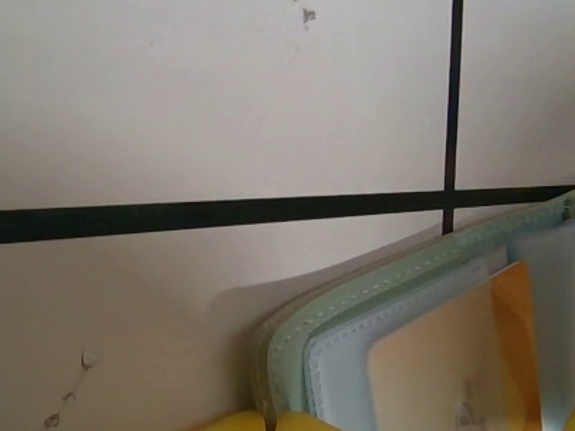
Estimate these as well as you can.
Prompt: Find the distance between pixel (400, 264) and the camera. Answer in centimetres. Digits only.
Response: 10.9

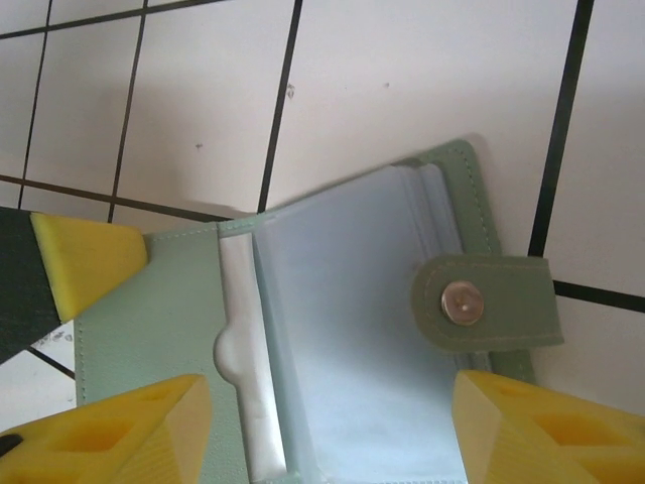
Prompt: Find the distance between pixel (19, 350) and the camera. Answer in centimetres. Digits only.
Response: 11.7

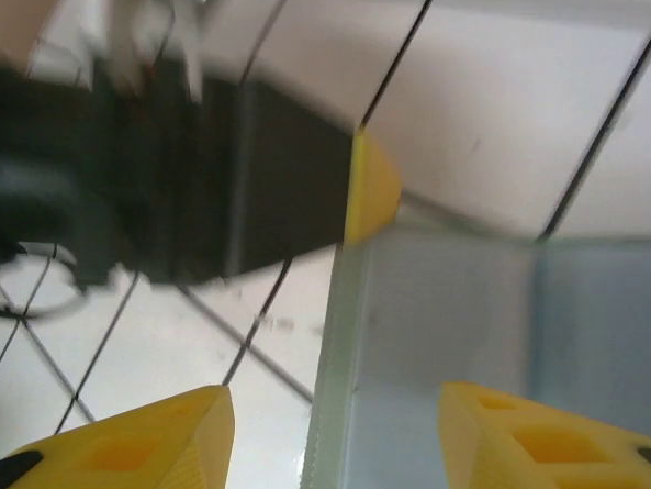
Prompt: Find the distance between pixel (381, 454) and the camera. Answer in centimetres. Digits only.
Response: 17.0

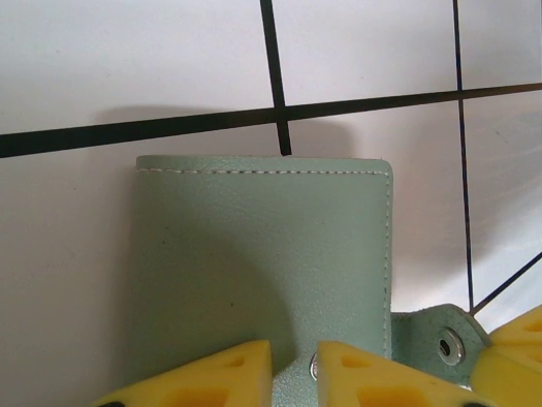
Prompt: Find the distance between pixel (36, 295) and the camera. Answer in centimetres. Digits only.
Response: 7.7

